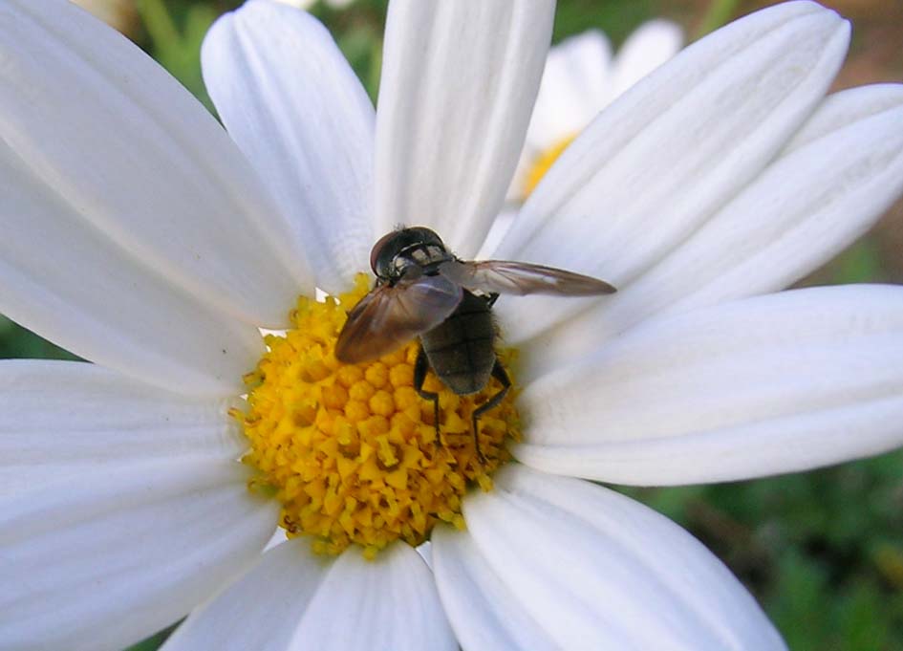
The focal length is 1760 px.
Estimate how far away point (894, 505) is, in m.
0.144
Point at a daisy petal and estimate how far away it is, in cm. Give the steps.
Position in the image: (593, 580)
Edges: (436, 540), (780, 638)
Span in pixels = √((780 − 436)² + (638 − 540)²) = 358 px
Real span ≈ 1.6 cm
Distance from the camera = focal length × real span / span in pixels = 1760 × 1.6 / 358 = 7.9 cm
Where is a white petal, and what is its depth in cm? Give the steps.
Position in the image: (570, 89)
Edges: (538, 152), (600, 32)
Span in pixels = √((600 − 538)² + (152 − 32)²) = 135 px
Real span ≈ 1.2 cm
Distance from the camera = focal length × real span / span in pixels = 1760 × 1.2 / 135 = 15.6 cm
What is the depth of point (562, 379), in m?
0.084
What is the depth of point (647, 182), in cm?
8.4
